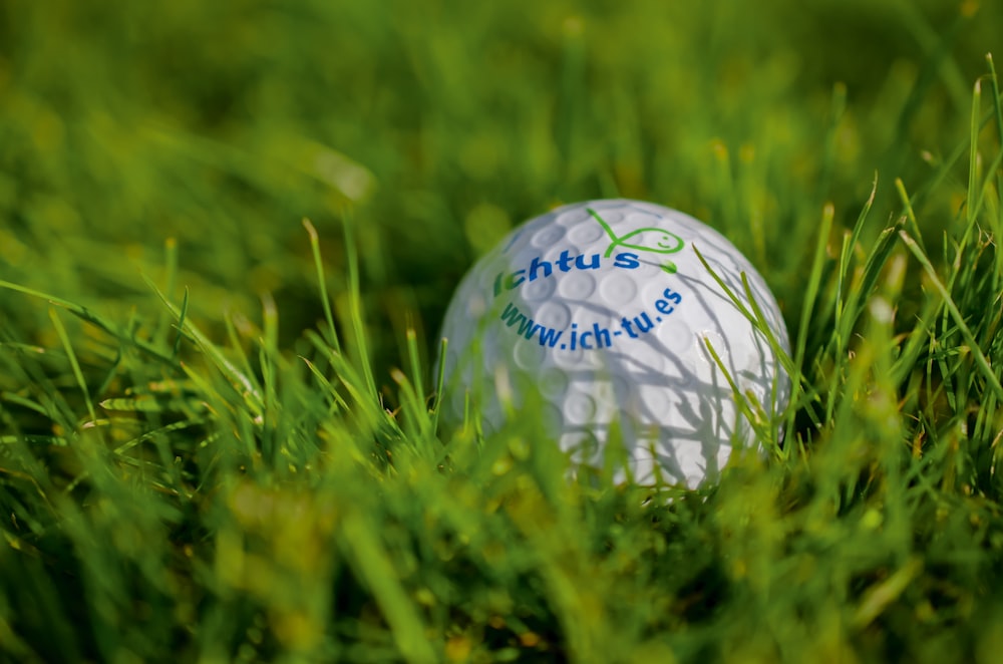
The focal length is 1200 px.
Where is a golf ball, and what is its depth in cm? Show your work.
Position in the image: (620, 338)
Edge pixels: (451, 305), (785, 374)
Apparent size = √((785 − 451)² + (374 − 305)²) = 341 px
Actual size ≈ 4.2 cm
Depth = focal length × actual size / apparent size = 1200 × 4.2 / 341 = 14.8 cm
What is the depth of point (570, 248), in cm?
15.6
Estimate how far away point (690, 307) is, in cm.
14.8
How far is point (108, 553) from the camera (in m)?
0.133
